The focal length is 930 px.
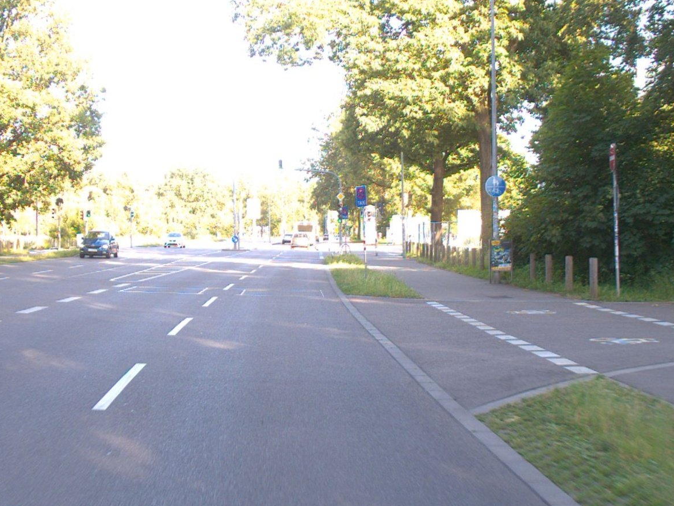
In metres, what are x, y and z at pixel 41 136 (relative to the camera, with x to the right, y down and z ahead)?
(-18.84, -7.06, 57.87)

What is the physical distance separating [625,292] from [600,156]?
4418 millimetres

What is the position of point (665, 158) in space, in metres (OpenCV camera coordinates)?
(7.71, -2.14, 22.52)

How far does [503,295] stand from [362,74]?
21.6m

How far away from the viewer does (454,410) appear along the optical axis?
8.54 m

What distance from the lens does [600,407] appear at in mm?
7912

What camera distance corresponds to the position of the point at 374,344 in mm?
13374

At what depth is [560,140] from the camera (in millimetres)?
24019

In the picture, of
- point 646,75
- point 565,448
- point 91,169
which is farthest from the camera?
point 91,169

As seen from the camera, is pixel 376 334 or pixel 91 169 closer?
pixel 376 334

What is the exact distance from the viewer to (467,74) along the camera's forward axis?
1563 inches

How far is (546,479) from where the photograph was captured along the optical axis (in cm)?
612

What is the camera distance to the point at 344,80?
41878 millimetres

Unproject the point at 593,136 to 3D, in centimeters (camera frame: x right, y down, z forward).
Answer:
(643, -280, 2388)

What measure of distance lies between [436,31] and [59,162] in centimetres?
2812

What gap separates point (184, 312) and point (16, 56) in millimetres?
39563

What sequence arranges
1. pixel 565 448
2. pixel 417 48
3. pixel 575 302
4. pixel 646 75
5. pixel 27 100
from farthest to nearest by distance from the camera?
pixel 27 100
pixel 417 48
pixel 646 75
pixel 575 302
pixel 565 448

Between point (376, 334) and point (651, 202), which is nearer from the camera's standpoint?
point (376, 334)

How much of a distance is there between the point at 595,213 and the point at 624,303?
12.4 ft

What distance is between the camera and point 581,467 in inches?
256

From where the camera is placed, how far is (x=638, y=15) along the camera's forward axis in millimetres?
22146

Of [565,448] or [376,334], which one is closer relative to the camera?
[565,448]

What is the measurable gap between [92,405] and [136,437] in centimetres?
134
